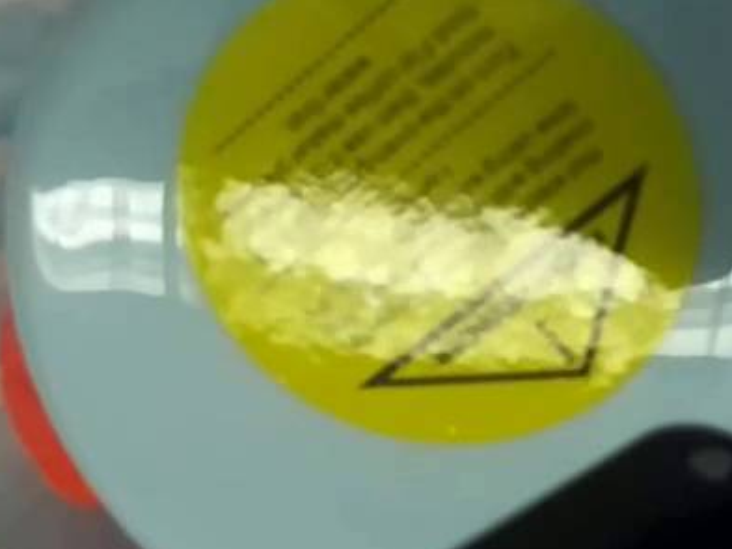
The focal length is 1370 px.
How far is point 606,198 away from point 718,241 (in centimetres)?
1.5

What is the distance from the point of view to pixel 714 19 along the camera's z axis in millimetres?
154

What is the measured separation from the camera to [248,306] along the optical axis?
0.598 ft

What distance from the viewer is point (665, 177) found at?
16.3 cm

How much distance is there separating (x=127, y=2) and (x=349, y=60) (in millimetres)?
27

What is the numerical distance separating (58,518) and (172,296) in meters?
0.067

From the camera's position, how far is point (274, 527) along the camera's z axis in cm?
19.6

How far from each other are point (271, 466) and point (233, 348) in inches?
0.71

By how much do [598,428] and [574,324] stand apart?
0.051 feet

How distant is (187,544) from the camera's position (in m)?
0.201

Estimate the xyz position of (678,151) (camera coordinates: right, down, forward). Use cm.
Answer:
(3.8, -1.5, 16.1)

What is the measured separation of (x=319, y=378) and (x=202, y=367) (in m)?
0.016

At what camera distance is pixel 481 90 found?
0.536 ft

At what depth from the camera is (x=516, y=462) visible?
0.184m

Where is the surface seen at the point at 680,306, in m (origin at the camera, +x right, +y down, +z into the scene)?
(0.040, 0.004, 0.169)

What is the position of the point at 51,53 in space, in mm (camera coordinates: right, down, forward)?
(-38, -28, 179)

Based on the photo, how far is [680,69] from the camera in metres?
0.157

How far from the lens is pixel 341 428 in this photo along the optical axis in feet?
0.614
